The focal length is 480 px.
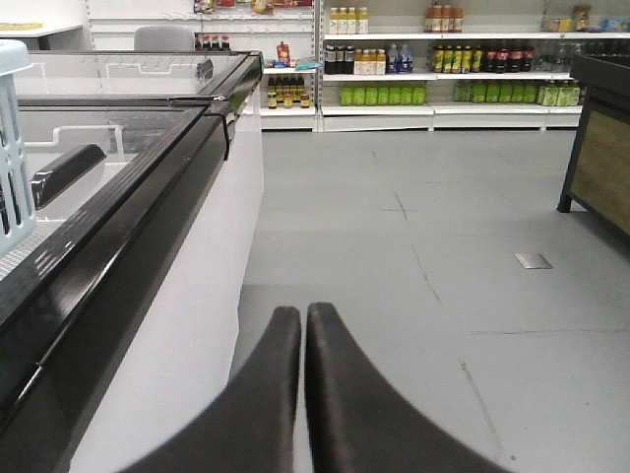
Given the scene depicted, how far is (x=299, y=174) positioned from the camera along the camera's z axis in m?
3.01

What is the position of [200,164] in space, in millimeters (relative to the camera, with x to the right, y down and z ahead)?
(-139, -69, 656)

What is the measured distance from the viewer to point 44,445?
10.34 inches

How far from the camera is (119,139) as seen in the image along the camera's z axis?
87.0 centimetres

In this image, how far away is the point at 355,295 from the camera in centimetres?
179.8

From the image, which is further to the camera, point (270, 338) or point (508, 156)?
point (508, 156)

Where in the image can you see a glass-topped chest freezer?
(168,188)

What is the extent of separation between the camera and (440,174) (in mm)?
2977

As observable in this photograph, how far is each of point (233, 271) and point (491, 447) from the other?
772 millimetres

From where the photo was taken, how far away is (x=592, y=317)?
65.92 inches

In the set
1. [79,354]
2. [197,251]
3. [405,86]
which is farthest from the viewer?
[405,86]

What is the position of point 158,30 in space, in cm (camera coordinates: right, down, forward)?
(-72.0, -92.3, 243.4)

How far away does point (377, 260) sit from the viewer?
2030 mm

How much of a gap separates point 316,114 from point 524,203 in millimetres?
1818

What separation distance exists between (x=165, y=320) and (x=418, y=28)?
3926mm

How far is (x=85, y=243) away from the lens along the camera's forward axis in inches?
16.17

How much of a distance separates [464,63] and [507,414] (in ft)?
10.31

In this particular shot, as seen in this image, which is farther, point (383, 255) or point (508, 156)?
point (508, 156)
